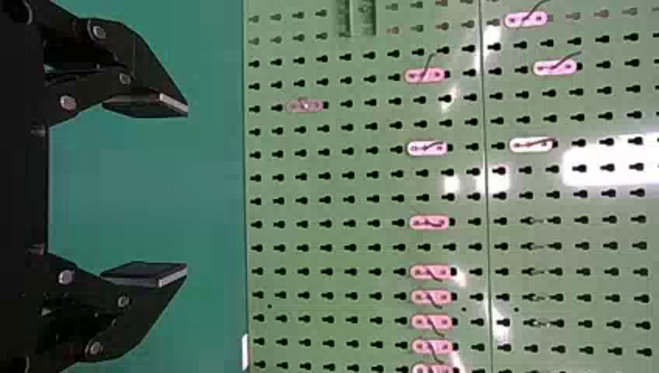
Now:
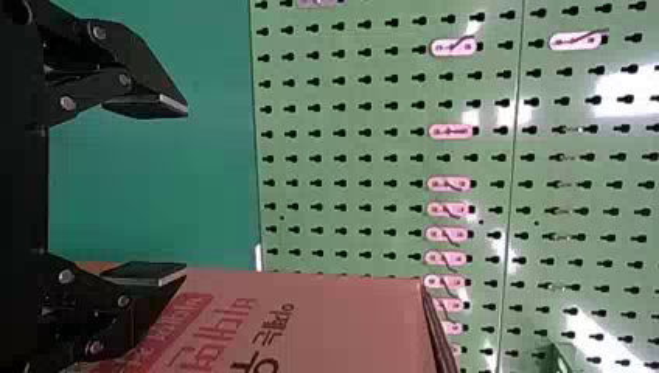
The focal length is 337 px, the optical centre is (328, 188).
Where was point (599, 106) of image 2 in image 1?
[559, 200]
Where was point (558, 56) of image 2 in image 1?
[518, 156]
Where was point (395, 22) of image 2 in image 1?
[374, 125]
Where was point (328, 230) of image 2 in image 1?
[315, 319]
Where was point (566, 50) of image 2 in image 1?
[524, 151]
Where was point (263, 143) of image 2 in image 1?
[252, 233]
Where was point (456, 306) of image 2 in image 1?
out of view
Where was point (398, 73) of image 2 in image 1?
[378, 170]
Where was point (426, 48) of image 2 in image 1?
[403, 149]
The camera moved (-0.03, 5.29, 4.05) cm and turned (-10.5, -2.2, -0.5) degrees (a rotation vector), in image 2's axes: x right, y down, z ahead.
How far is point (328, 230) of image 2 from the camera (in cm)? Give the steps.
Match in image 1: (315, 319)
Lens distortion: small
Corrected for the turn = (315, 319) rotated by (10.5, 2.2, 0.5) degrees = (327, 252)
Parallax in y = 252 − 230 = 22 px
Pixels from centre = 252 − 188 = 64 px
Depth = (focal length × move down − pixels from centre × move ahead) ÷ parallax = (337 × 5.29 − 64 × 4.05) ÷ 22 = (1782.73 − 259.2) ÷ 22 = 1523.53 ÷ 22 = 69.3 cm
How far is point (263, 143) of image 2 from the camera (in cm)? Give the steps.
Match in image 1: (252, 233)
Lens distortion: small
Corrected for the turn = (252, 233) rotated by (10.5, 2.2, 0.5) degrees = (266, 170)
Parallax in y = 170 − 143 = 27 px
Pixels from centre = 170 − 188 = -18 px
Depth = (focal length × move down − pixels from centre × move ahead) ÷ parallax = (337 × 5.29 − (-18) × 4.05) ÷ 27 = (1782.73 − (-72.9)) ÷ 27 = 1855.63 ÷ 27 = 68.7 cm
